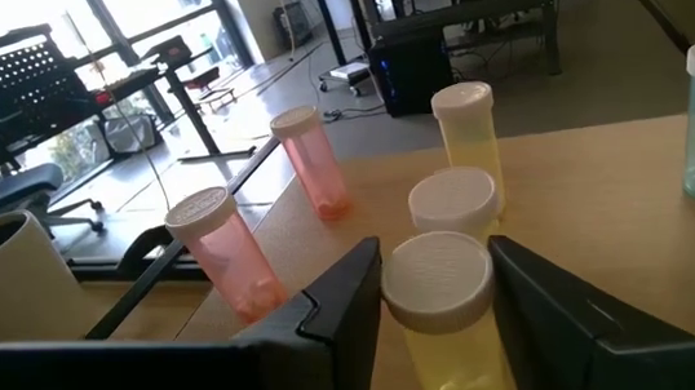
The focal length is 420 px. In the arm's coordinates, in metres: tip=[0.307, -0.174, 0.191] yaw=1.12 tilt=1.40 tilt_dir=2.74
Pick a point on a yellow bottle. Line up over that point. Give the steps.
Yellow bottle: at (434, 335)
Going straight down, the gripper lands at: (441, 252)
Offset right in the image ~ -0.004 m
Offset up in the image ~ -0.021 m
Image right, in the arm's axes = (cos(yaw), sin(yaw)) = (cos(1.12), sin(1.12)) = (0.436, 0.900)
Image up, in the arm's axes = (-sin(yaw), cos(yaw)) = (-0.900, 0.436)
Move = offset right * image right + offset up * image up = -0.004 * (0.436, 0.900) + (-0.021) * (-0.900, 0.436) = (0.017, -0.013) m
Goal = tip + move = (0.307, -0.174) + (0.017, -0.013) = (0.324, -0.187) m
Length of the move = sqrt(0.017**2 + (-0.013)**2) = 0.021 m
Lined up to begin with (within 0.02 m)? 0.021 >= 0.02, so no
